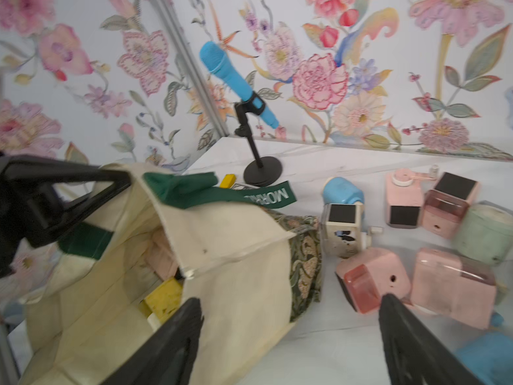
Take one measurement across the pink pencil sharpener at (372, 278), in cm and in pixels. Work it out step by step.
Physical size ~ 8.2 cm
Edges: (343, 292), (403, 265)
Size in pixels = sqrt((403 - 343)**2 + (292 - 265)**2) = 66 px
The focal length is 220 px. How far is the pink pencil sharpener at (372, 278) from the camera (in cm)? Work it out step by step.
Depth = focal length * physical size / size in pixels = 220 * 8.2 / 66 = 27.3 cm
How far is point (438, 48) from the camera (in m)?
0.398
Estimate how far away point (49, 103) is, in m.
0.519
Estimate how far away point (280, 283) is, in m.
0.258
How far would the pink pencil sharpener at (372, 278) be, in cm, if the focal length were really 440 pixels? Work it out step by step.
Depth = focal length * physical size / size in pixels = 440 * 8.2 / 66 = 54.7 cm
